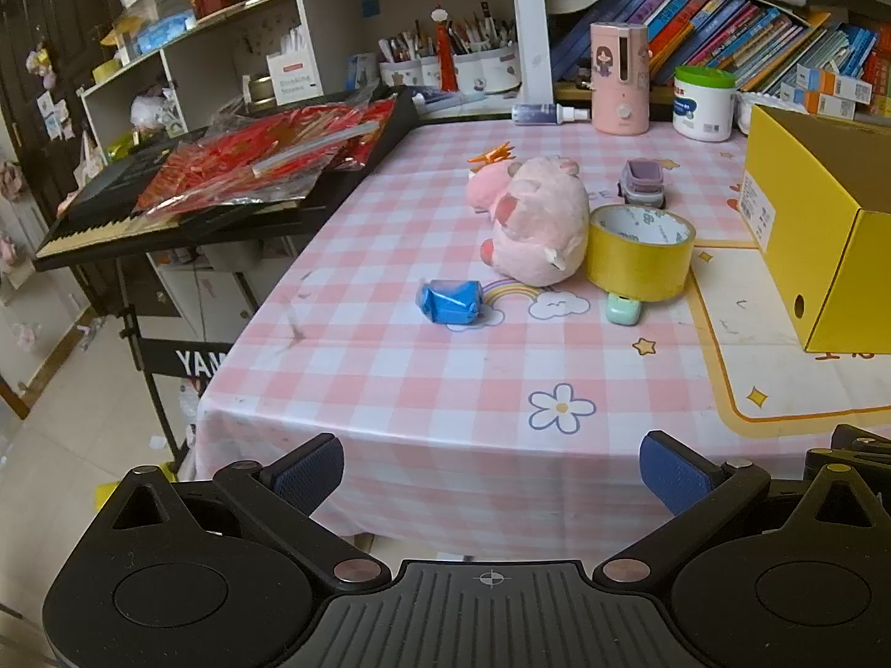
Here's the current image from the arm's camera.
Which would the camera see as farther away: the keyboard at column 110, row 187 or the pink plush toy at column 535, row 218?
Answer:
the keyboard
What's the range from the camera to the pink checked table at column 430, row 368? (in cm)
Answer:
31 cm
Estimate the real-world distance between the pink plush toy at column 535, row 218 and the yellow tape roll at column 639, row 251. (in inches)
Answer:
3 in
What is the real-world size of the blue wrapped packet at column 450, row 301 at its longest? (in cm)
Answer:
5 cm
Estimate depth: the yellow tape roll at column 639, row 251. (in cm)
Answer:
30 cm
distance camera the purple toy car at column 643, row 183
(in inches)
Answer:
16 in
